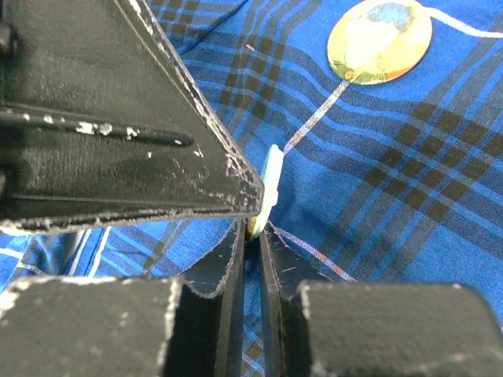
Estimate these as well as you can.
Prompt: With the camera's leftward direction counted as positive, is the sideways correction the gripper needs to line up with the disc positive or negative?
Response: Negative.

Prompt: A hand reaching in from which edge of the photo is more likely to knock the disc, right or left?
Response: Right.

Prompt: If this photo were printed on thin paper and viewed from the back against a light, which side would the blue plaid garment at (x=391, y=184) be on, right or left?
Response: Left.

